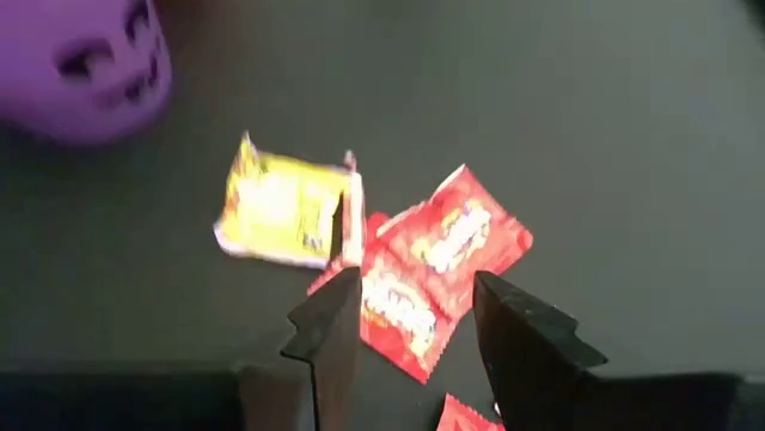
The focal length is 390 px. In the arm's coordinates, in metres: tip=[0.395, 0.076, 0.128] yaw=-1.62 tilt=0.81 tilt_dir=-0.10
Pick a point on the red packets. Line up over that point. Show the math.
Red packets: pixel (411, 281)
Spot straight below the gripper: (393, 345)
Gap right in the picture ~ 0.011 m
Gap up in the picture ~ 0.038 m
Picture right, in the arm's axes = (cos(yaw), sin(yaw)) = (cos(-1.62), sin(-1.62)) = (-0.049, -0.999)
Picture up, in the arm's axes = (-sin(yaw), cos(yaw)) = (0.999, -0.049)
Move = gap right * picture right + gap up * picture up = 0.011 * (-0.049, -0.999) + 0.038 * (0.999, -0.049) = (0.037, -0.013) m
Goal = tip + move = (0.395, 0.076) + (0.037, -0.013) = (0.432, 0.063) m
Length of the move = sqrt(0.037**2 + (-0.013)**2) = 0.039 m
Lined up before moving (within 0.02 m)? 0.039 >= 0.02, so no
